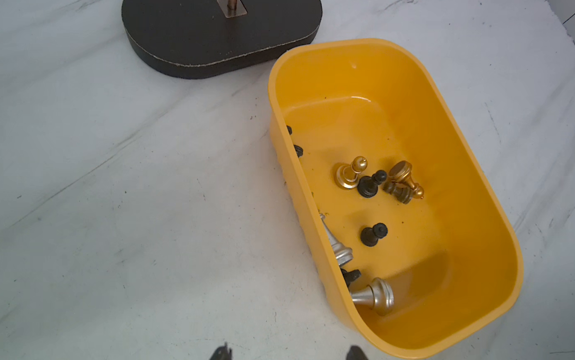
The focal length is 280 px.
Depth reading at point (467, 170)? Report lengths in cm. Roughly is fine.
I'd estimate 25 cm.
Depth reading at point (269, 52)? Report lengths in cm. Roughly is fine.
I'd estimate 30 cm.
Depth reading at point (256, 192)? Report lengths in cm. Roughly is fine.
I'd estimate 25 cm.
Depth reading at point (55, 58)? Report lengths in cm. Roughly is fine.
I'd estimate 25 cm.
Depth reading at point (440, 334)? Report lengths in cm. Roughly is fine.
I'd estimate 19 cm.
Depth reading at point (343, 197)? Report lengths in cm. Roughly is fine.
I'd estimate 27 cm.
